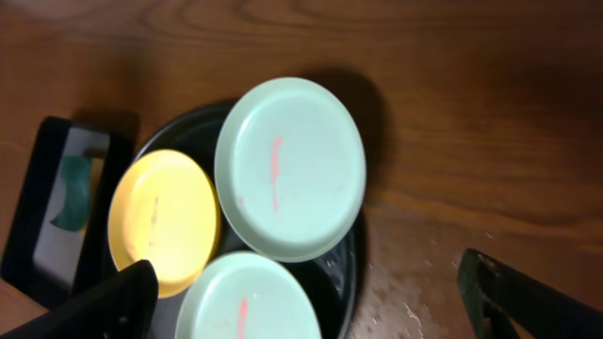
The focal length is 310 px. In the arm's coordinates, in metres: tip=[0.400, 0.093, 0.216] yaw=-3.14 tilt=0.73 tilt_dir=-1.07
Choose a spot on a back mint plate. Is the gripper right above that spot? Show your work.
Back mint plate: pixel (289, 169)
Where the gripper would land: (389, 246)
Offset right in the image ≈ -0.100 m
Offset up in the image ≈ 0.080 m
Image right, in the arm's axes = (cos(yaw), sin(yaw)) = (cos(-3.14), sin(-3.14)) = (-1.000, -0.002)
Image up, in the arm's axes = (-sin(yaw), cos(yaw)) = (0.002, -1.000)
Move = offset right × image right + offset up × image up = -0.100 × (-1.000, -0.002) + 0.080 × (0.002, -1.000) = (0.100, -0.080) m
Target = tip + move = (0.400, 0.093) + (0.100, -0.080) = (0.500, 0.013) m
Length of the move = √(0.100² + (-0.080)²) = 0.128 m
Lined up (within 0.02 m)? 0.128 ≥ 0.02, so no
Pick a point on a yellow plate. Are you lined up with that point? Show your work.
Yellow plate: pixel (162, 218)
Where the gripper would land: (389, 246)
Offset right in the image ≈ -0.295 m
Offset up in the image ≈ 0.027 m
Image right, in the arm's axes = (cos(yaw), sin(yaw)) = (cos(-3.14), sin(-3.14)) = (-1.000, -0.002)
Image up, in the arm's axes = (-sin(yaw), cos(yaw)) = (0.002, -1.000)
Move = offset right × image right + offset up × image up = -0.295 × (-1.000, -0.002) + 0.027 × (0.002, -1.000) = (0.295, -0.026) m
Target = tip + move = (0.400, 0.093) + (0.295, -0.026) = (0.695, 0.067) m
Length of the move = √(0.295² + (-0.026)²) = 0.296 m
Lined up (within 0.02 m)? 0.296 ≥ 0.02, so no
